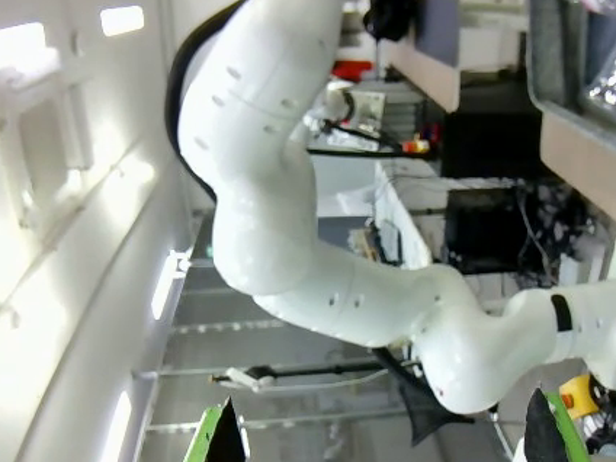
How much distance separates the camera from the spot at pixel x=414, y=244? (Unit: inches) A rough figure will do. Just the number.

81

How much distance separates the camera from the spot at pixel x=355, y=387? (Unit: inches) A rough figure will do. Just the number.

149

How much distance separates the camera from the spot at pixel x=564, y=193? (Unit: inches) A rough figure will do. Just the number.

86

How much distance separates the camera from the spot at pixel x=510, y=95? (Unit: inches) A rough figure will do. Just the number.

76

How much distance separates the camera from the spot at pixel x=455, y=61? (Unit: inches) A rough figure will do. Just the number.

61

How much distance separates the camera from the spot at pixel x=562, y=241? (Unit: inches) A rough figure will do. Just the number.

94

